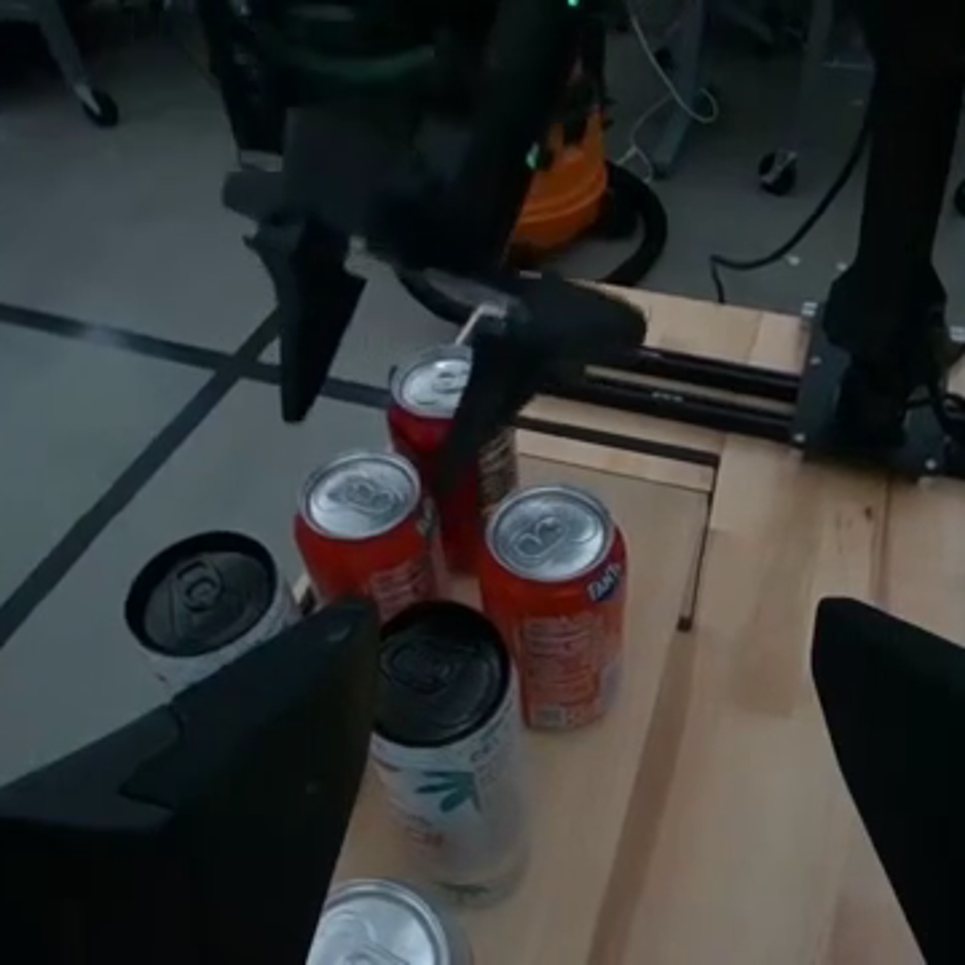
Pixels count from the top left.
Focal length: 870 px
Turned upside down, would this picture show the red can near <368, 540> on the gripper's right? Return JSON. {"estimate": "yes"}
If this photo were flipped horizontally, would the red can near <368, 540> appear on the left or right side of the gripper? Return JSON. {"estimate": "right"}
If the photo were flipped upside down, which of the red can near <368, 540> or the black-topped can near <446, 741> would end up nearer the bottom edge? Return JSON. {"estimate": "the red can"}
